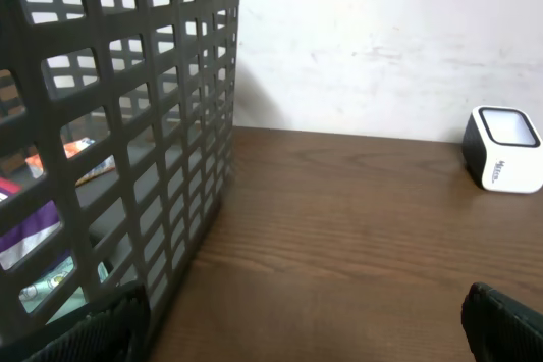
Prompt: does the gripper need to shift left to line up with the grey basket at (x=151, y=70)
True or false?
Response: True.

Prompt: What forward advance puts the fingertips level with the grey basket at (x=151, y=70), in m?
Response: 0.11 m.

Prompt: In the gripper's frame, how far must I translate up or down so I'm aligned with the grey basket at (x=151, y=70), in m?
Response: Up by 0.05 m.

